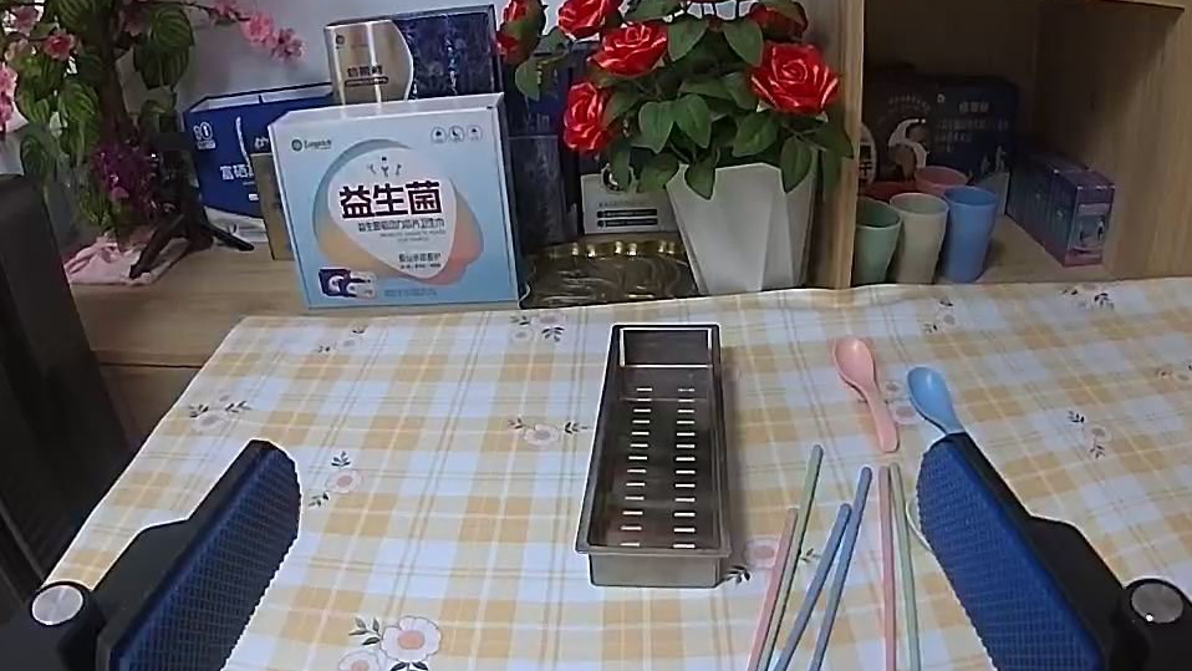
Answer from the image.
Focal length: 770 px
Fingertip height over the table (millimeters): 310
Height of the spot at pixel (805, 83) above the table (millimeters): 253
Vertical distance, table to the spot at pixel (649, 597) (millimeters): 0
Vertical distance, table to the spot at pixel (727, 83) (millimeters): 248
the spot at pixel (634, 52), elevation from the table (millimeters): 283
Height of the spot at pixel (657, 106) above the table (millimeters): 235
